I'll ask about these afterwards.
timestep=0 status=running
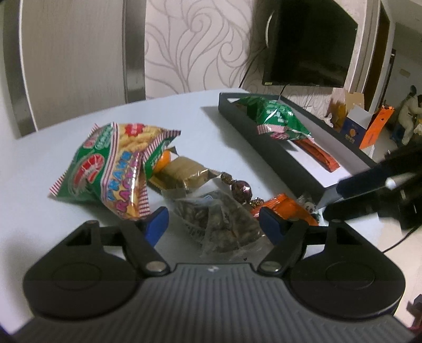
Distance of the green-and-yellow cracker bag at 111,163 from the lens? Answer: 0.150 metres
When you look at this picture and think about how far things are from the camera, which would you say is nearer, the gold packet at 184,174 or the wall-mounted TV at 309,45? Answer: The gold packet
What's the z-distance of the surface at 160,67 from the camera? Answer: 0.511 metres
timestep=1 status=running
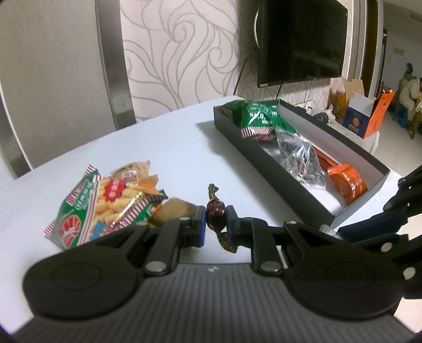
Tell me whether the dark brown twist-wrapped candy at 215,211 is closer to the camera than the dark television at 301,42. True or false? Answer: True
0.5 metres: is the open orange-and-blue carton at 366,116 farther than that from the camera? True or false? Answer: True
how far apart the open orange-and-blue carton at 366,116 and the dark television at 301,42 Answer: 0.748 metres
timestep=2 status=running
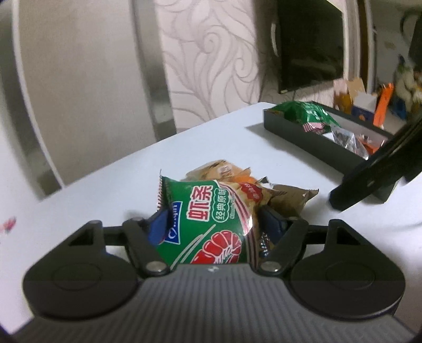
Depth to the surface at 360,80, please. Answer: 1.220 metres
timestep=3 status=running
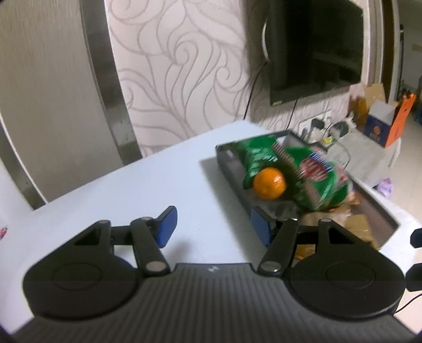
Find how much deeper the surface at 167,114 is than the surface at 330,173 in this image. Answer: 0.343 metres
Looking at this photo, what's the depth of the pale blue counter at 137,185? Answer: 0.346 metres
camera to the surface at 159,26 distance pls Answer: 0.391 metres
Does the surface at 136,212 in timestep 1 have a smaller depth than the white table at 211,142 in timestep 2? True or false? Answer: True
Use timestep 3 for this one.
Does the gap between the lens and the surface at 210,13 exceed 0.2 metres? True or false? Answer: True
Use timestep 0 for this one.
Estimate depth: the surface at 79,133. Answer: 0.290 metres
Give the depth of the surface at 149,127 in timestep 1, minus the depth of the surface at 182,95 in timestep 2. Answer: -0.134 metres
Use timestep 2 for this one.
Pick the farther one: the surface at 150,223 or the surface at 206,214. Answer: The surface at 206,214
